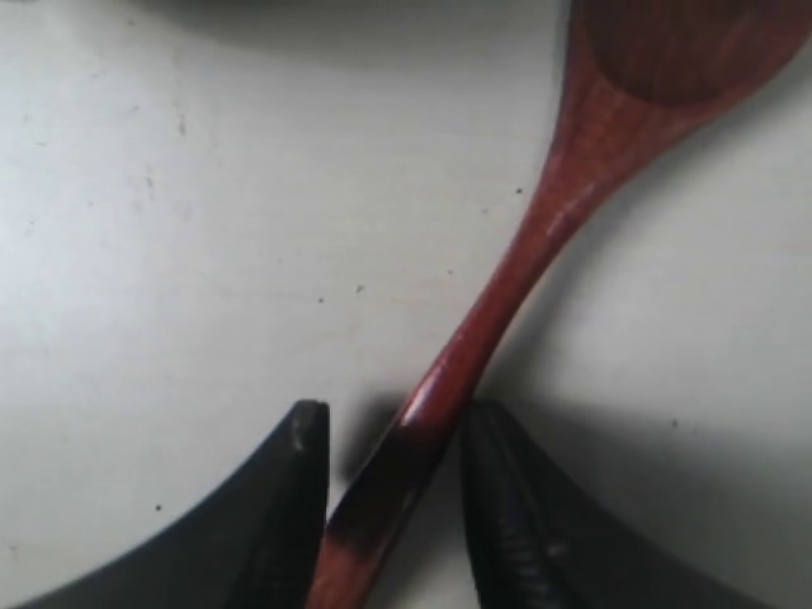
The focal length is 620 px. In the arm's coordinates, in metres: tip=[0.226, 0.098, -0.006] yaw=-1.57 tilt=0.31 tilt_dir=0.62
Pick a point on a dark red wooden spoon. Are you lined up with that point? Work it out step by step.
Dark red wooden spoon: at (655, 66)
Where the gripper would land: (401, 444)
Offset right in the image ≈ 0.042 m
Offset up in the image ≈ 0.070 m
Image right, in the arm's axes = (cos(yaw), sin(yaw)) = (cos(-1.57), sin(-1.57)) = (0.001, -1.000)
Image up, in the arm's axes = (-sin(yaw), cos(yaw)) = (1.000, 0.001)
Move = offset right * image right + offset up * image up = 0.042 * (0.001, -1.000) + 0.070 * (1.000, 0.001) = (0.070, -0.042) m
Target = tip + move = (0.226, 0.098) + (0.070, -0.042) = (0.296, 0.056) m
Distance to move = sqrt(0.070^2 + (-0.042)^2) = 0.082 m
Lined up (within 0.02 m)? 0.082 >= 0.02, so no
